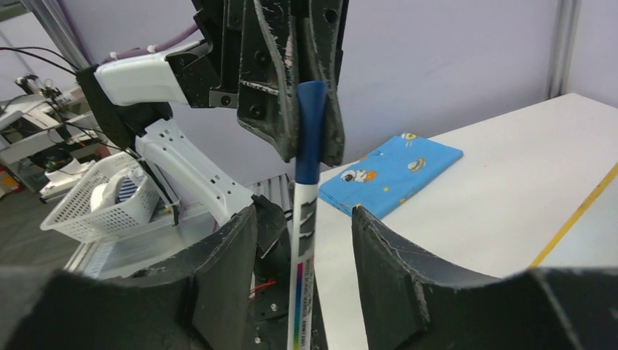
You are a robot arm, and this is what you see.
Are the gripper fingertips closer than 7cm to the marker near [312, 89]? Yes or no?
Yes.
